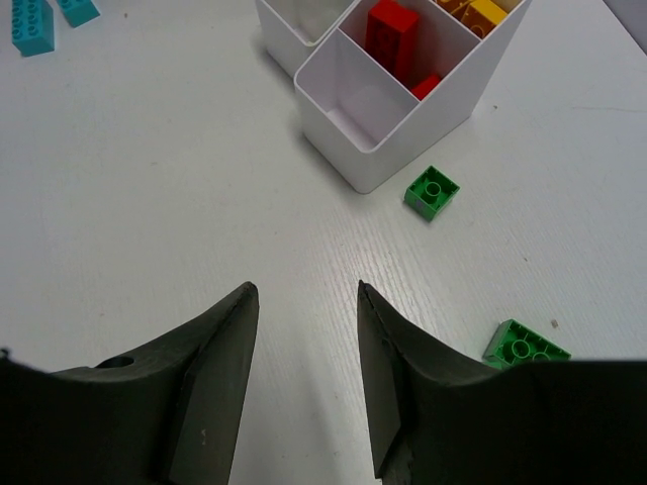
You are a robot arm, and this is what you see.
The small green brick at (432, 191) is approximately 0.034 m in width.
The picture puts the white container at (367, 123) at a depth of 0.356 m.
Of the small green brick at (432, 191) and the red lego at (391, 29), the more distant from the viewpoint is the small green brick.
